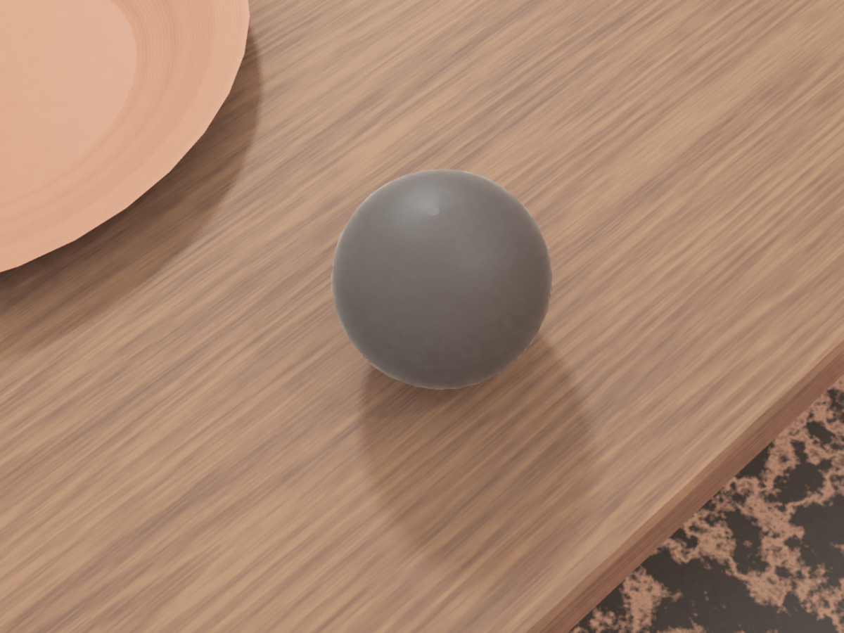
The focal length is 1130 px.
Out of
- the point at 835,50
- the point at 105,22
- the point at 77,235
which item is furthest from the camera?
the point at 105,22

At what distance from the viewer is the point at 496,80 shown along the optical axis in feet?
1.415

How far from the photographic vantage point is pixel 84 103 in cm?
43.8

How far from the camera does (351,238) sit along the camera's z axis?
1.066 feet

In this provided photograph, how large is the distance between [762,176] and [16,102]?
0.284m

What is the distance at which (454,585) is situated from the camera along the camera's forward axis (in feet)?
1.062

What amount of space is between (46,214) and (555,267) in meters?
0.179

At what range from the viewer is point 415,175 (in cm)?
33.0

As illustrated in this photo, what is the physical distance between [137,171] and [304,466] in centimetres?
12.6

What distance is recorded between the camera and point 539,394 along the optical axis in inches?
13.99

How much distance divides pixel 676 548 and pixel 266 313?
0.662m

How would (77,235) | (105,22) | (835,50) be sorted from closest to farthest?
1. (77,235)
2. (835,50)
3. (105,22)

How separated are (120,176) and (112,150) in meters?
0.022

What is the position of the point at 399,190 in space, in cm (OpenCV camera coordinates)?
(-0.7, -3.6, 32.3)

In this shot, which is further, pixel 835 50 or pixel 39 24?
pixel 39 24

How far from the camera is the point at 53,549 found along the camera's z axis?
1.116 feet

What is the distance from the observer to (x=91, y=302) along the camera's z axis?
39.0 centimetres

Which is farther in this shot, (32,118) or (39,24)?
(39,24)

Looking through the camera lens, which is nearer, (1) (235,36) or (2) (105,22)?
(1) (235,36)

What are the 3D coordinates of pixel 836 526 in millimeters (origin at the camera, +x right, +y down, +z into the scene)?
(350, 177, 952)

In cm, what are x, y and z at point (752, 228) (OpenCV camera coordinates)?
(11.2, -3.0, 38.4)

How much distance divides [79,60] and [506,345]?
0.234 m

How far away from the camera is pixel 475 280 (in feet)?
1.016
